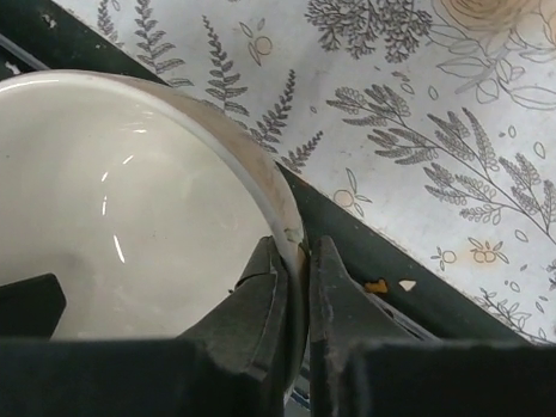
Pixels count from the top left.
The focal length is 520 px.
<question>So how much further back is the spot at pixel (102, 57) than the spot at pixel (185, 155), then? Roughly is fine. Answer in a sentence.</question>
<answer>That's about 71 mm.</answer>
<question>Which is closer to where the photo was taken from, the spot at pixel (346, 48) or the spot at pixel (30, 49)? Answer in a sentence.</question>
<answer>The spot at pixel (346, 48) is nearer.</answer>
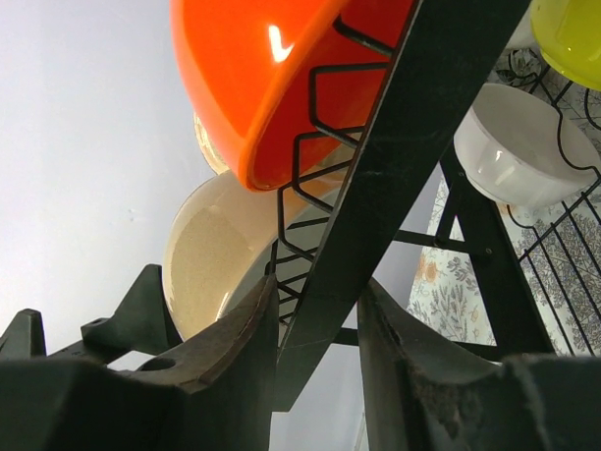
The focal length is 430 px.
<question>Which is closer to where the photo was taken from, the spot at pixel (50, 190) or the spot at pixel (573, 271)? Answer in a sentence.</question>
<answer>The spot at pixel (573, 271) is nearer.</answer>
